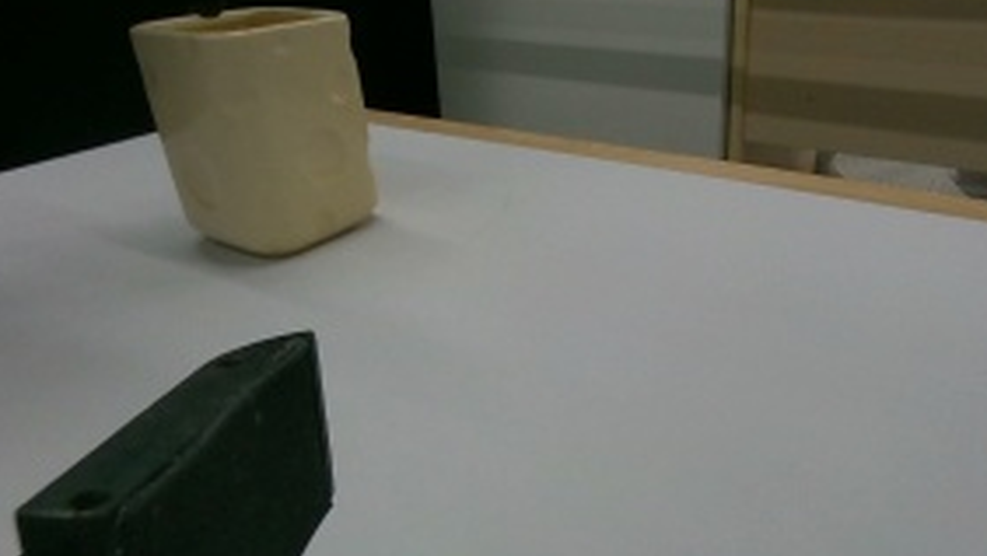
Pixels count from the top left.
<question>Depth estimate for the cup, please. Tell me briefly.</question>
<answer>About 339 millimetres.</answer>
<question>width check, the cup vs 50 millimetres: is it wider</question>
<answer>Yes.</answer>
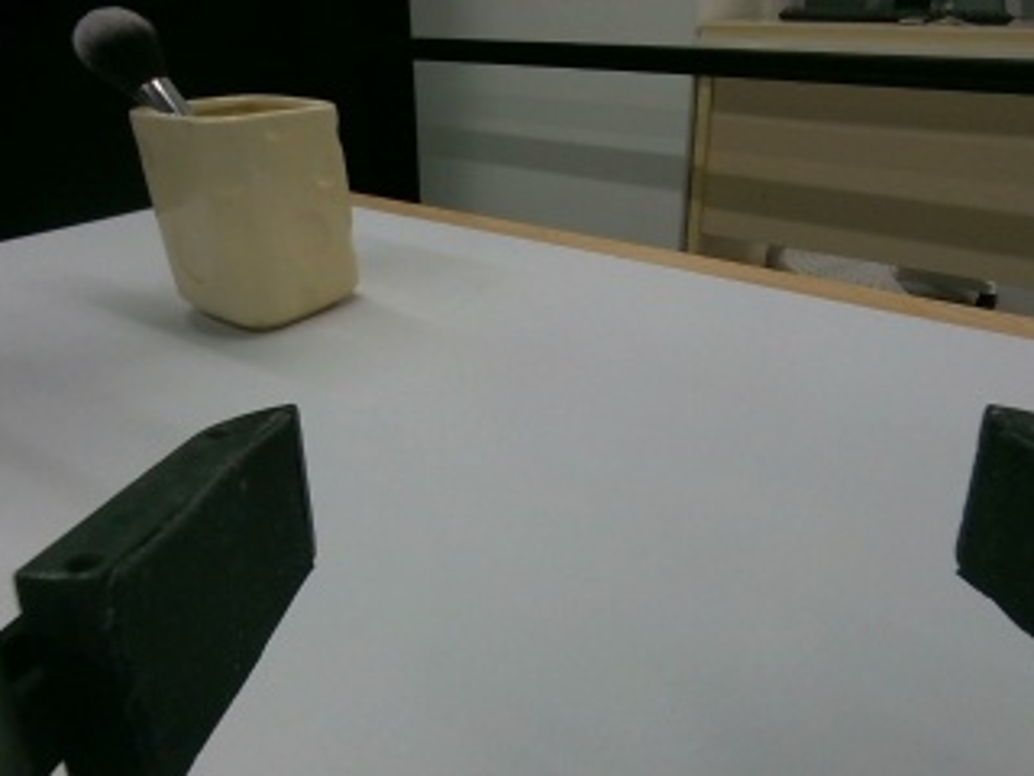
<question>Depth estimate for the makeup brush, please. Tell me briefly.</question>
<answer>About 331 millimetres.</answer>
